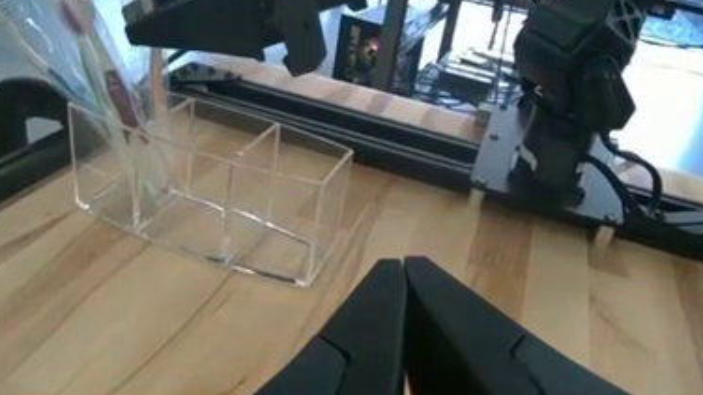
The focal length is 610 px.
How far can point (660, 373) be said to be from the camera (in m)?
0.374

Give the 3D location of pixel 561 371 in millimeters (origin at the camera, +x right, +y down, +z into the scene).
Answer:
(23, 19, 66)

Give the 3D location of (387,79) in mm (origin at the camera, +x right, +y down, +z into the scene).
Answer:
(120, -389, 1983)

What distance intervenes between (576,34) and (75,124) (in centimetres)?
36.1

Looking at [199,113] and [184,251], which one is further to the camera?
[199,113]

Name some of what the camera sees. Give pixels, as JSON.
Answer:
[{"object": "clear compartmented holder", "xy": [217, 191]}]

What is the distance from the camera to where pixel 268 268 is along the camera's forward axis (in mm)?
404

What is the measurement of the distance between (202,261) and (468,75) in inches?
96.75

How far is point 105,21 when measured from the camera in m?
0.324

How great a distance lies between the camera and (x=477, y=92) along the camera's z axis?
2.576m

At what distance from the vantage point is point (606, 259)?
1.559 feet

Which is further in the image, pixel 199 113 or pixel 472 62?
pixel 472 62

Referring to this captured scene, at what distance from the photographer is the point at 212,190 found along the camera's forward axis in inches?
18.68

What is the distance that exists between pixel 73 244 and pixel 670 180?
1.823 ft

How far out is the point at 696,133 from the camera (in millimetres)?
3088

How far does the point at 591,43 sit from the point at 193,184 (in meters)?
0.323

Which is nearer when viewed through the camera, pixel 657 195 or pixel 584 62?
pixel 584 62

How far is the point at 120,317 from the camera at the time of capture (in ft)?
1.138
